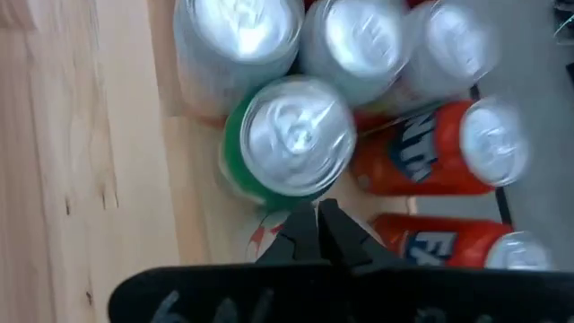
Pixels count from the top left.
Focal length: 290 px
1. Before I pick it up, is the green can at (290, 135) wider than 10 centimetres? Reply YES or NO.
NO
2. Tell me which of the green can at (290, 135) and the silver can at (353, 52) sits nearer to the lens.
The green can
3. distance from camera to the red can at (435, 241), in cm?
Approximately 19.5 centimetres
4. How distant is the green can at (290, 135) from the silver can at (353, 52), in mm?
Approximately 60 millimetres
